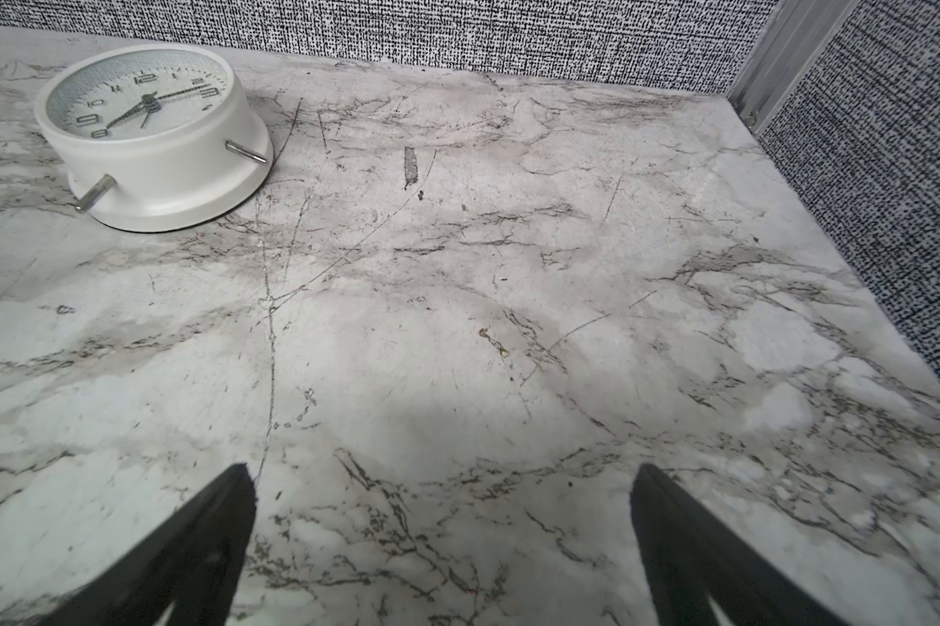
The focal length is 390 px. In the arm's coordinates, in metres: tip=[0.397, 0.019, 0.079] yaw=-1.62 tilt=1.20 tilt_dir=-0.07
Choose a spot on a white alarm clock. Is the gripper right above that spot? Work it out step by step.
White alarm clock: at (175, 150)
Going straight down, the gripper lands at: (430, 541)
Offset right in the picture ≈ -0.139 m
Offset up in the picture ≈ 0.154 m
Picture right, in the arm's axes = (cos(yaw), sin(yaw)) = (cos(-1.62), sin(-1.62)) = (-0.049, -0.999)
Picture up, in the arm's axes = (-sin(yaw), cos(yaw)) = (0.999, -0.049)
Move = offset right * picture right + offset up * picture up = -0.139 * (-0.049, -0.999) + 0.154 * (0.999, -0.049) = (0.161, 0.131) m
Target = tip + move = (0.397, 0.019) + (0.161, 0.131) = (0.558, 0.150) m
Length of the move = sqrt(0.161^2 + 0.131^2) = 0.208 m
Lined up (within 0.02 m)? 0.208 >= 0.02, so no
